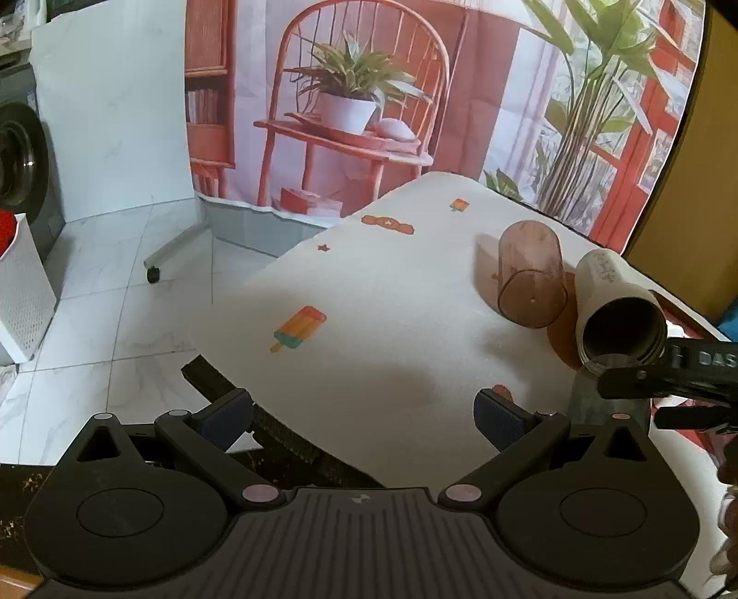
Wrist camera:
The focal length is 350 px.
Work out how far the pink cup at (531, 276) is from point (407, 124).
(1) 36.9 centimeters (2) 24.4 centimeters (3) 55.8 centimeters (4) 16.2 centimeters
3
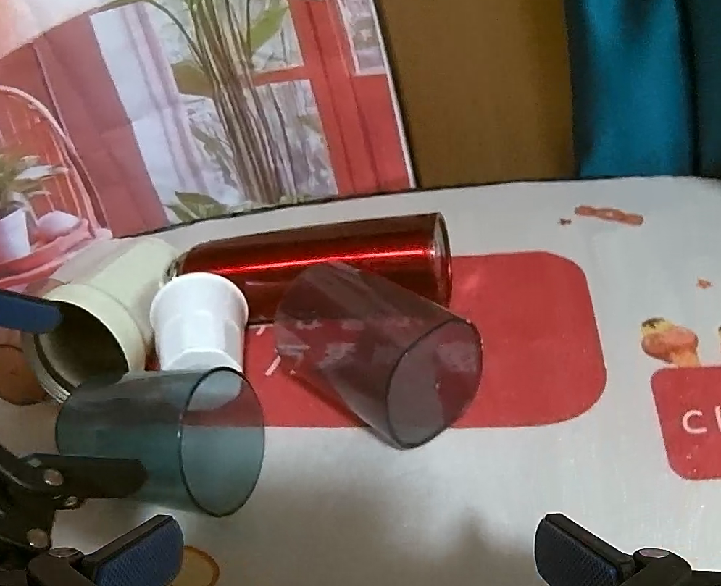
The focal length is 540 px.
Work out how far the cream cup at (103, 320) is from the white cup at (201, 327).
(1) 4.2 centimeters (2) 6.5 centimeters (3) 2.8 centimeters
2
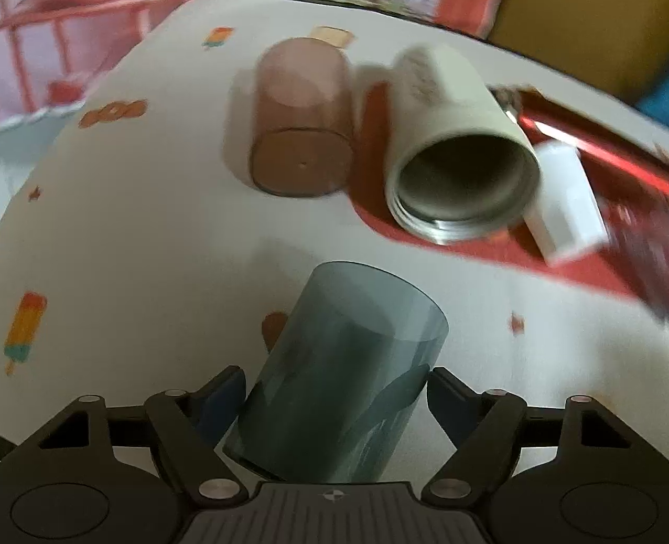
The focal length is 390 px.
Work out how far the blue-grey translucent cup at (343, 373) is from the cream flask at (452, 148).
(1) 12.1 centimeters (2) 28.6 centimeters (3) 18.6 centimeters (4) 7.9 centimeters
3
